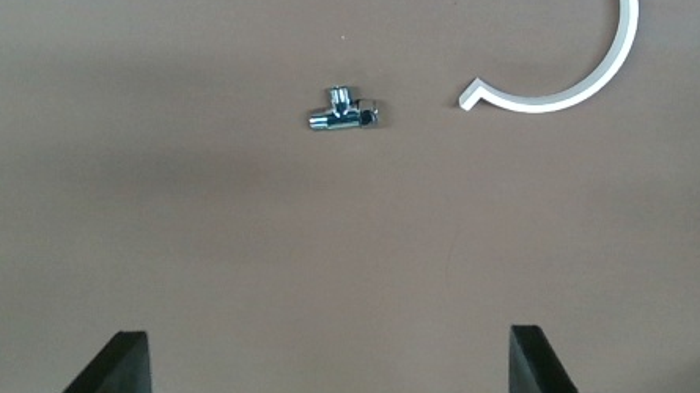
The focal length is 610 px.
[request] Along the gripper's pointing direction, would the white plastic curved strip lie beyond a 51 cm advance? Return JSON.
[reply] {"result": false}
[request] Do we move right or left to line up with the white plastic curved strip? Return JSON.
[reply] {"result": "right"}
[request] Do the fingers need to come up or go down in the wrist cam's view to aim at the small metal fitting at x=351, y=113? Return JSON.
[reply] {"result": "up"}
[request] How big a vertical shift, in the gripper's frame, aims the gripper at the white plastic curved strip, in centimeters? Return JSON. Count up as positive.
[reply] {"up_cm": 6.0}
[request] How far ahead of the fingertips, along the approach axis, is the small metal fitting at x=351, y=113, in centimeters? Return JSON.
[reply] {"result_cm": 36.8}
